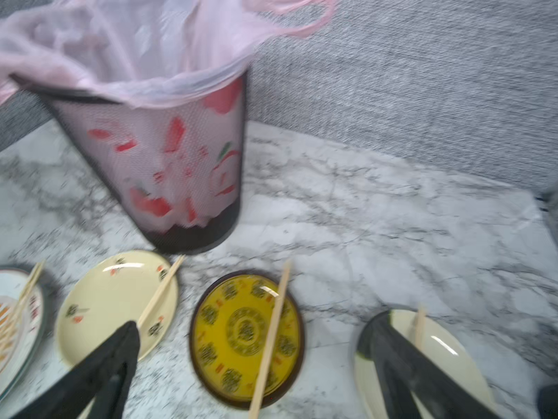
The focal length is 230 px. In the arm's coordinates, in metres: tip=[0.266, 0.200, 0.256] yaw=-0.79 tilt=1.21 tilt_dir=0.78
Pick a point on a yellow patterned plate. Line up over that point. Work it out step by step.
Yellow patterned plate: pixel (219, 326)
Spot straight below the gripper: (253, 398)
Offset right in the image ~ -0.048 m
Offset up in the image ~ 0.074 m
Image right, in the arm's axes = (cos(yaw), sin(yaw)) = (cos(-0.79), sin(-0.79)) = (0.704, -0.710)
Image up, in the arm's axes = (-sin(yaw), cos(yaw)) = (0.710, 0.704)
Move = offset right * image right + offset up * image up = -0.048 * (0.704, -0.710) + 0.074 * (0.710, 0.704) = (0.019, 0.086) m
New position = tip + move = (0.266, 0.200) + (0.019, 0.086) = (0.285, 0.286) m
Distance to move = sqrt(0.019**2 + 0.086**2) = 0.088 m
Lined up already (within 0.02 m)? 0.088 >= 0.02, so no
